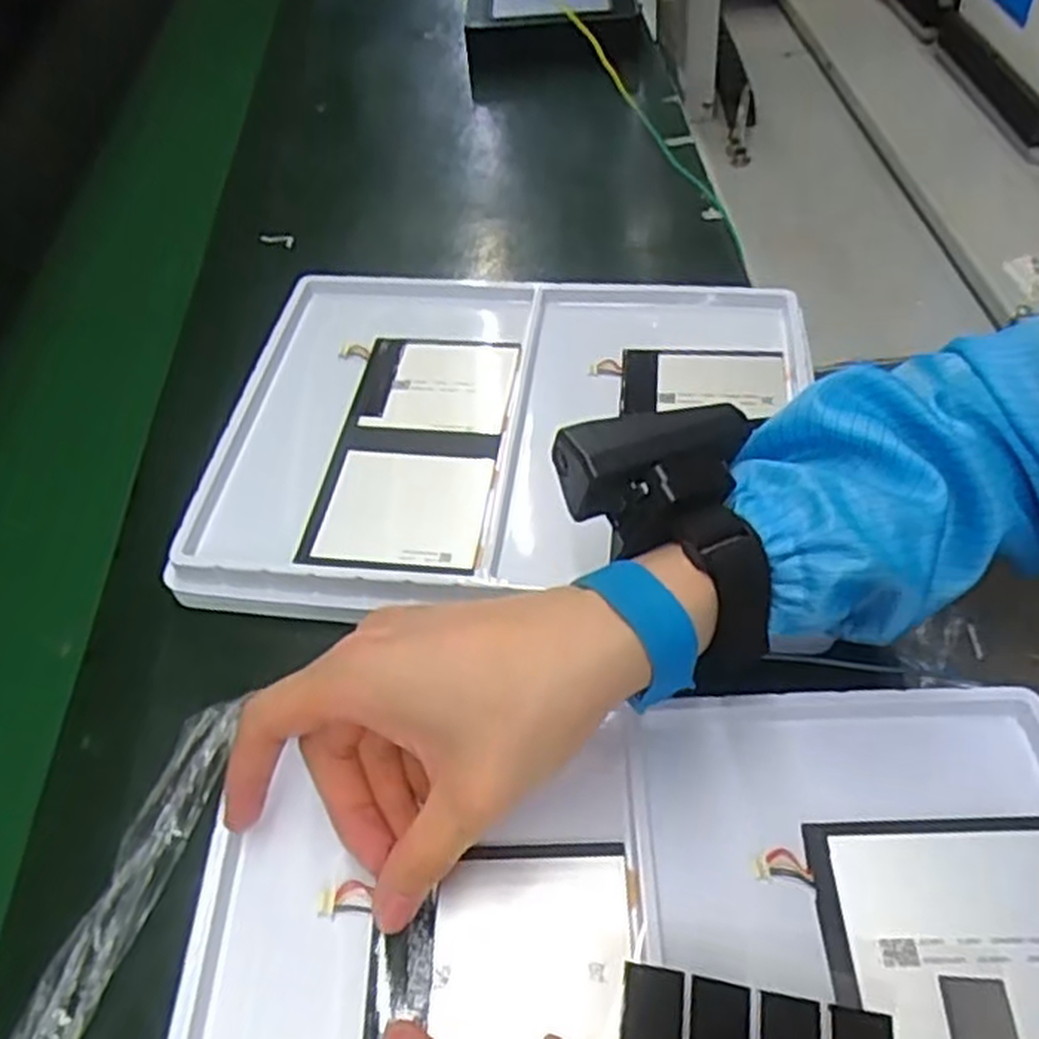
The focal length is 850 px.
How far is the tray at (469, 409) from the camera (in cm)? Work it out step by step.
Edges: (253, 368), (808, 385)
True size ≈ 31.6 cm
Size in pixels = √((808 - 253)² + (385 - 368)²) = 555 px
Distance from the camera = focal length × true size / size in pixels = 850 × 31.6 / 555 = 48.4 cm
